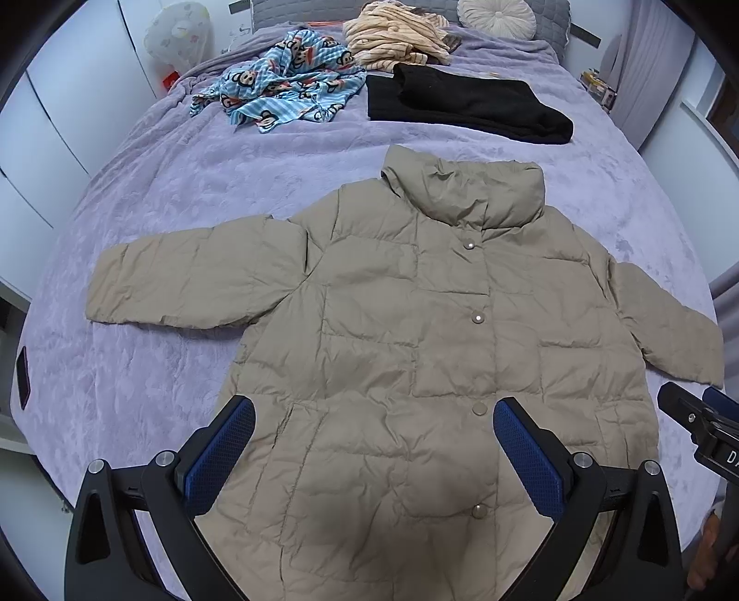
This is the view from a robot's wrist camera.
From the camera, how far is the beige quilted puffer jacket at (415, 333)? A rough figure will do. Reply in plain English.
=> From where the picture was taken, the beige quilted puffer jacket at (415, 333) is about 12 inches away.
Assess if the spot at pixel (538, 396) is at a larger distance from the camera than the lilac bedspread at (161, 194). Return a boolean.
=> false
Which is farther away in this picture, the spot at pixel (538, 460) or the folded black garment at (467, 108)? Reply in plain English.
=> Comparing how far the spot at pixel (538, 460) and the folded black garment at (467, 108) are from the camera, the farther is the folded black garment at (467, 108).
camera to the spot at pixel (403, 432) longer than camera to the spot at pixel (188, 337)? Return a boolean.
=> false
